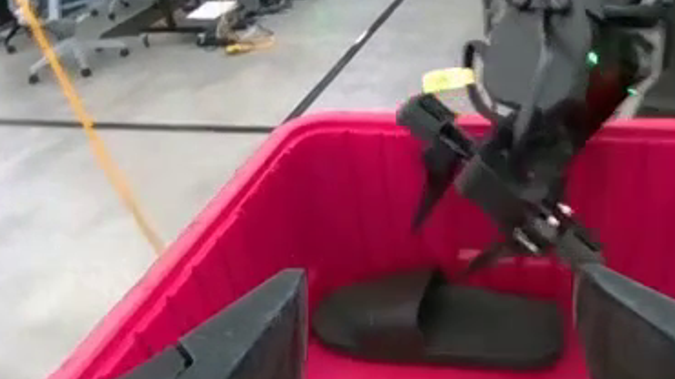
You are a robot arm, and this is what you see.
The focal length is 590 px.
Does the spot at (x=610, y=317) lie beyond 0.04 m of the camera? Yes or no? yes
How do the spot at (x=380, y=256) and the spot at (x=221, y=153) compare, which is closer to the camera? spot at (x=380, y=256)
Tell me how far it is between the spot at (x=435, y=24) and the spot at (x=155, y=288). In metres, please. 3.75
